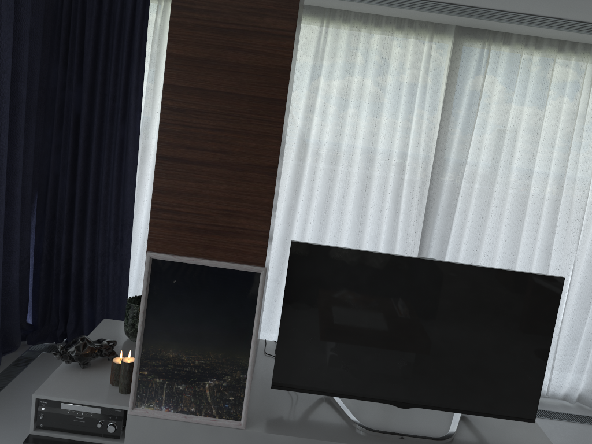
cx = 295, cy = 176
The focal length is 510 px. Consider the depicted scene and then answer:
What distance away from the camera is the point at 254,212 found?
2.10 meters

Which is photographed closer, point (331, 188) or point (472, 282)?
point (472, 282)

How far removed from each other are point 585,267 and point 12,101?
3990 millimetres

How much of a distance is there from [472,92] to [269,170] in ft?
6.51

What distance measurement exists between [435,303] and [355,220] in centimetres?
137

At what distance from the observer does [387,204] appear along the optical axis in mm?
3640

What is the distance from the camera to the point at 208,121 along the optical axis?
2052 mm

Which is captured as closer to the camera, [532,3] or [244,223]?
[244,223]

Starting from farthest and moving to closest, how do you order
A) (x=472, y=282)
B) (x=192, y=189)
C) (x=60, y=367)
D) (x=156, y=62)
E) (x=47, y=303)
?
(x=47, y=303), (x=156, y=62), (x=60, y=367), (x=472, y=282), (x=192, y=189)

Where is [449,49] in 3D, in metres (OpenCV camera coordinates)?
(1.05, -0.87, 3.49)

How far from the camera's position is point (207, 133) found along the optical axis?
2.06m

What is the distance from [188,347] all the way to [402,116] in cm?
217

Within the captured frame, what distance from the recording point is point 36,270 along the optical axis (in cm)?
362

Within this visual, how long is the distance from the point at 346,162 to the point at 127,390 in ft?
6.59

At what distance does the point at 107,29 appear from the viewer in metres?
3.38

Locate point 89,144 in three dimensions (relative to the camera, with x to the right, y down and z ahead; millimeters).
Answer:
(-1422, -222, 3522)

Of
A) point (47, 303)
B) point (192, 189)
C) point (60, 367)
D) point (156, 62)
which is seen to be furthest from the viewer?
point (47, 303)

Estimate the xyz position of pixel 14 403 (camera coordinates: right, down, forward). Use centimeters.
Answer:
(-161, 130, 292)

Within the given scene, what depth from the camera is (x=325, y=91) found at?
3518 millimetres

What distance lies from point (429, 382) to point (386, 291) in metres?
0.48

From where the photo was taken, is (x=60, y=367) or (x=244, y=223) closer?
(x=244, y=223)

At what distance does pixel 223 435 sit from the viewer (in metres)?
2.16

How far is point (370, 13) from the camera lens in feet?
10.9
